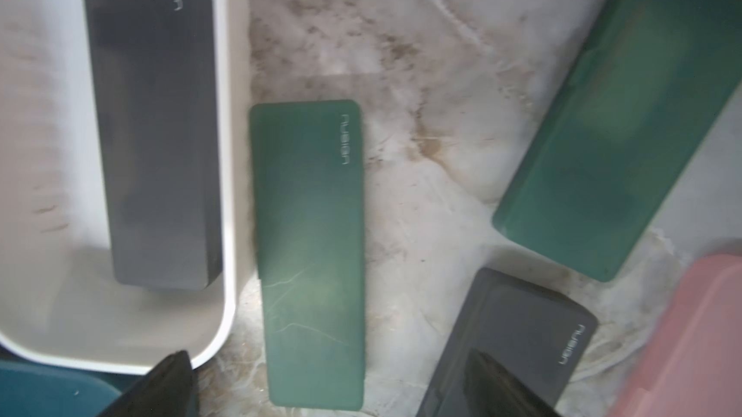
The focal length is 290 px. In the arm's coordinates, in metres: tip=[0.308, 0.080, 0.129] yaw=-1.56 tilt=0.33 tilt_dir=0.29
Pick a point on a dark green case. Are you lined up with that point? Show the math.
Dark green case: at (308, 251)
Where the gripper would land: (344, 266)
Offset right in the picture: about -0.024 m
Offset up in the picture: about 0.008 m
Picture right, in the arm's axes = (cos(yaw), sin(yaw)) = (cos(-1.56), sin(-1.56)) = (0.011, -1.000)
Picture up, in the arm's axes = (-sin(yaw), cos(yaw)) = (1.000, 0.011)
Move = offset right * picture right + offset up * picture up = -0.024 * (0.011, -1.000) + 0.008 * (1.000, 0.011) = (0.008, 0.024) m
Target = tip + move = (0.308, 0.080) + (0.008, 0.024) = (0.316, 0.104) m
Distance to move = sqrt(0.008^2 + 0.024^2) = 0.025 m
Lined up (within 0.02 m)? 0.025 >= 0.02, so no
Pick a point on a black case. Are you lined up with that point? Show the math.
Black case: at (517, 335)
Where the gripper would land: (344, 266)
Offset right in the picture: about 0.111 m
Offset up in the picture: about -0.040 m
Picture right, in the arm's axes = (cos(yaw), sin(yaw)) = (cos(-1.56), sin(-1.56)) = (0.011, -1.000)
Picture up, in the arm's axes = (-sin(yaw), cos(yaw)) = (1.000, 0.011)
Move = offset right * picture right + offset up * picture up = 0.111 * (0.011, -1.000) + (-0.040) * (1.000, 0.011) = (-0.039, -0.111) m
Target = tip + move = (0.308, 0.080) + (-0.039, -0.111) = (0.269, -0.031) m
Distance to move = sqrt((-0.039)^2 + (-0.111)^2) = 0.118 m
Lined up (within 0.02 m)? 0.118 >= 0.02, so no
